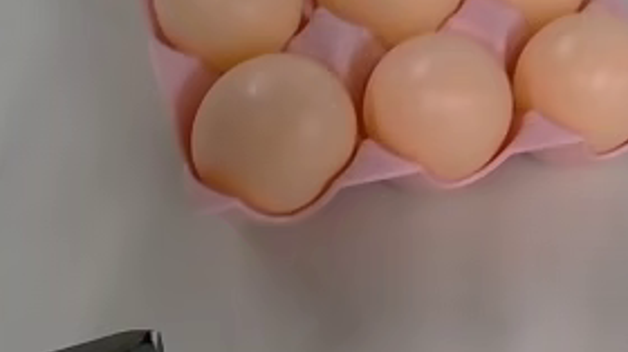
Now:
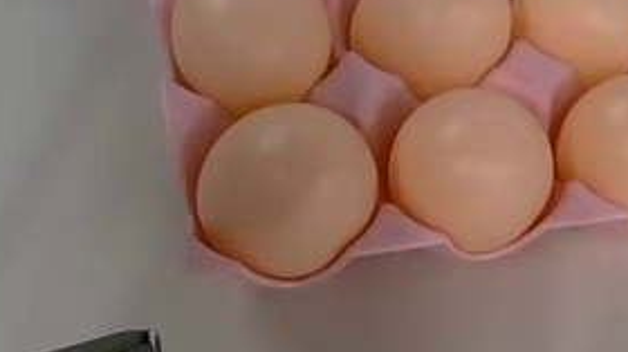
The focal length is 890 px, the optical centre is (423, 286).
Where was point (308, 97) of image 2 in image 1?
[286, 48]
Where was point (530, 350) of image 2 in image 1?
[502, 268]
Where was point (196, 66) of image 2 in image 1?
[179, 26]
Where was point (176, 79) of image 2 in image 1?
[160, 40]
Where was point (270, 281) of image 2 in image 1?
[264, 216]
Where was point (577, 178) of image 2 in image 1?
[534, 108]
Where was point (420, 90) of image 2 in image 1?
[386, 39]
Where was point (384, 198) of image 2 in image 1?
[363, 135]
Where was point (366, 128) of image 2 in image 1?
[342, 74]
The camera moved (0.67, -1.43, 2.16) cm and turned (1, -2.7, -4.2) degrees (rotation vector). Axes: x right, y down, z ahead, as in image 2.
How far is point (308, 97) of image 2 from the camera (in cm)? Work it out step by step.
In image 1: (286, 48)
Lens distortion: small
Corrected for the turn = (286, 48) rotated by (-1, 2.7, 4.2) degrees = (346, 58)
Disparity in y = 58 - 97 = -39 px
Pixels from centre = 58 - 286 = -228 px
Depth = (focal length × move down - pixels from centre × move ahead) / disparity = (890 × (-1.43) - (-228) × 2.16) / (-39) = (-1272.7 - (-492.48)) / (-39) = -780.22 / (-39) = 20.0 cm
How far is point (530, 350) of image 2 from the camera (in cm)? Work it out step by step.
In image 1: (502, 268)
Lens distortion: small
Corrected for the turn = (502, 268) rotated by (-1, 2.7, 4.2) degrees = (545, 291)
Disparity in y = 291 - 350 = -59 px
Pixels from centre = 291 - 286 = 5 px
Depth = (focal length × move down - pixels from centre × move ahead) / disparity = (890 × (-1.43) - 5 × 2.16) / (-59) = (-1272.7 - 10.8) / (-59) = -1283.5 / (-59) = 21.8 cm
